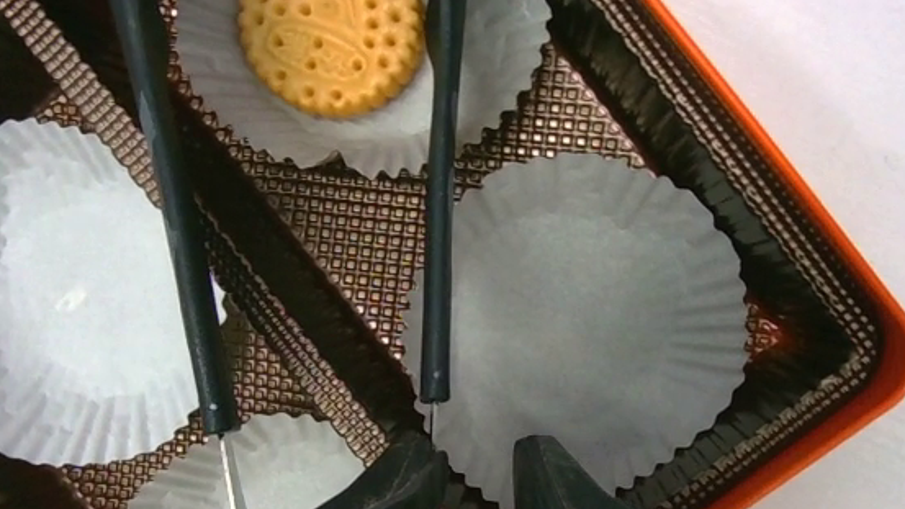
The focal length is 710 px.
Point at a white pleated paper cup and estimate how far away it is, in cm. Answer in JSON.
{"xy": [598, 287], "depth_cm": 19.3}
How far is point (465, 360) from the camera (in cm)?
19.3
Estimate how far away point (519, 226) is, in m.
0.187
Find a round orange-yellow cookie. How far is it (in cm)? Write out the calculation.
Position in the image: (328, 17)
Opposite edges: (243, 42), (421, 42)
Span in the image = 421 - 243 = 178 px
Actual span ≈ 4.6 cm
Depth = focal length × actual span / span in the image = 710 × 4.6 / 178 = 18.3 cm
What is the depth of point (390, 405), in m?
0.177
